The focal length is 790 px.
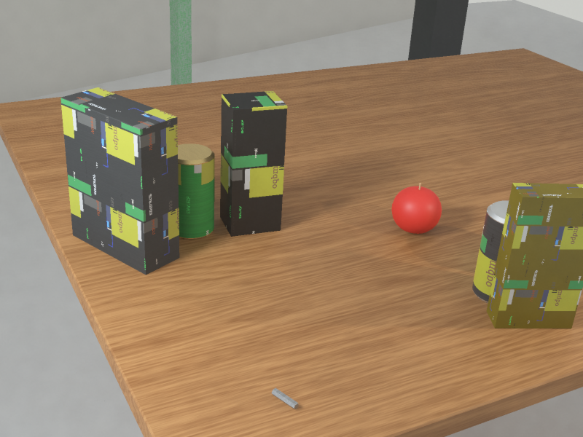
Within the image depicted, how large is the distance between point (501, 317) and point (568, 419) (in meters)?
1.316

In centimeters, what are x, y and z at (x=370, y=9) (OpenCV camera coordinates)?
(56.8, -149.9, 564.6)

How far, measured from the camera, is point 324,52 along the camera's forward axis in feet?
16.664

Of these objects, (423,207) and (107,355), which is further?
(423,207)

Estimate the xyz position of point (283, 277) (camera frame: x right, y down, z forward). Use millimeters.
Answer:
(-10, 77, 1033)

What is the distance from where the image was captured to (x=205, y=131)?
4.817 feet

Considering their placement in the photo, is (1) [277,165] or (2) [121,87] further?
(2) [121,87]

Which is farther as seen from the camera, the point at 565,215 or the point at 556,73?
the point at 556,73

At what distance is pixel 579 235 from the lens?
90.0 centimetres

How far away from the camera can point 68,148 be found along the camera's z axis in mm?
1033

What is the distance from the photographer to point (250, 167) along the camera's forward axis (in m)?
1.079

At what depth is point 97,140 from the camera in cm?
98.6

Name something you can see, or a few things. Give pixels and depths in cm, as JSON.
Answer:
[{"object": "can", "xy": [195, 191], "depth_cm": 106.8}]

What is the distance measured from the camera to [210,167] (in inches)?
42.04

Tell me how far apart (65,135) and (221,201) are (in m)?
0.245

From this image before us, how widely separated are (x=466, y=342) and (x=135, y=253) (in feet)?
1.407

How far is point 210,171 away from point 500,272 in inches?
15.92

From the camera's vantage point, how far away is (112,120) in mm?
952
